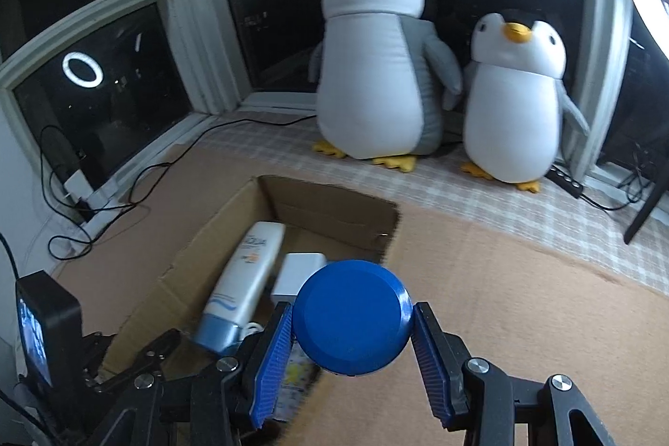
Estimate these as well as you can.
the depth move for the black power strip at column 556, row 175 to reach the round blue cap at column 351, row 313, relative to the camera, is closer
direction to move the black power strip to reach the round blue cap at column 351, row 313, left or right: left
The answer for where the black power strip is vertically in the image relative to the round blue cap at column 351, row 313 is up.
